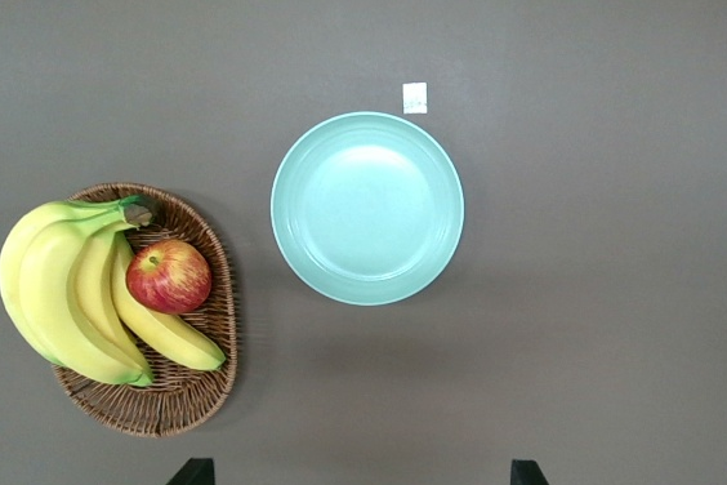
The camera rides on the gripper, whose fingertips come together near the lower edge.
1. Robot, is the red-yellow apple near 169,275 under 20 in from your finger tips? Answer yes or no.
yes
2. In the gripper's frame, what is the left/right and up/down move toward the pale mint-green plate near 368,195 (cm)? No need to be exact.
The in-plane displacement from the gripper axis to the pale mint-green plate near 368,195 amounts to 2 cm left and 12 cm up.
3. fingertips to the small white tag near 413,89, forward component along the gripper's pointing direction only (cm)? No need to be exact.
37 cm ahead.
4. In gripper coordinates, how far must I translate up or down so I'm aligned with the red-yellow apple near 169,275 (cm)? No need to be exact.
The up/down offset of the red-yellow apple near 169,275 from the tool axis, in the end effector's frame, is 4 cm up.
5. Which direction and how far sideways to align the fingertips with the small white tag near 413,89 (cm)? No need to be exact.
Roughly 3 cm right for the small white tag near 413,89.
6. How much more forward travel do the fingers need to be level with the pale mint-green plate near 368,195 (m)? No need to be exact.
Still 0.37 m.
